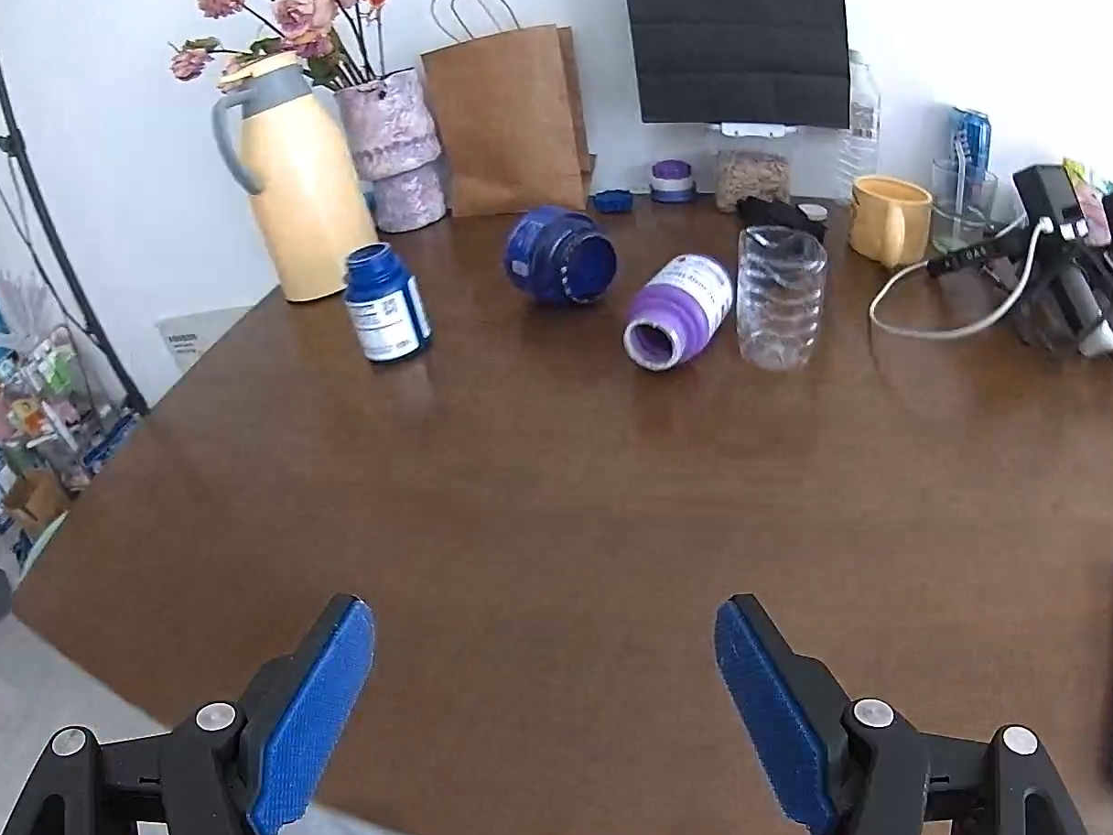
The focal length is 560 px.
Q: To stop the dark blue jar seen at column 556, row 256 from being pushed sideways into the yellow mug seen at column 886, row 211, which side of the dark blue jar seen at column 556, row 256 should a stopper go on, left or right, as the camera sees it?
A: right
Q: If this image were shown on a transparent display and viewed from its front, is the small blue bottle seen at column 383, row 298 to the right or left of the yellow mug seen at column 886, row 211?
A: left
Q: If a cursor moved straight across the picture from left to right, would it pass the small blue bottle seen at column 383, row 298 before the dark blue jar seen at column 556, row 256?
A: yes
